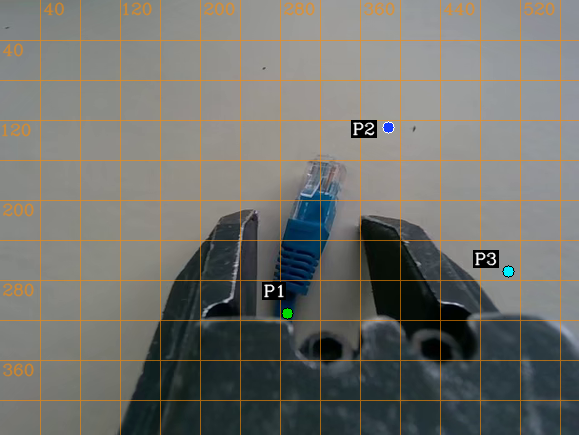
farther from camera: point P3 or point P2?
point P2
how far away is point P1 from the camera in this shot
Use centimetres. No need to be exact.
10 cm
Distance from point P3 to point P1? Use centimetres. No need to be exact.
7 cm
